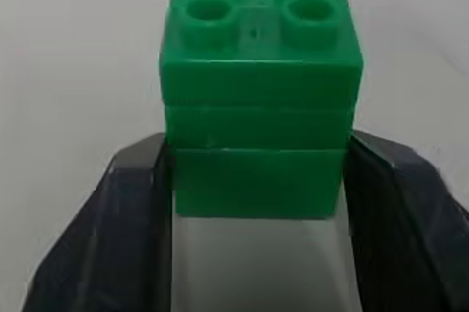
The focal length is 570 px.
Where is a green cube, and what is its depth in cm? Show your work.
Pixel: (260, 80)
Edge pixels: (161, 85), (359, 85)
Size in the image = 359 − 161 = 198 px
Real size ≈ 3.1 cm
Distance from the camera = focal length × real size / size in the image = 570 × 3.1 / 198 = 8.9 cm
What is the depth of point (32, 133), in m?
0.126
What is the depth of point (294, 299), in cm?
9.5
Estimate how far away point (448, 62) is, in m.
0.145
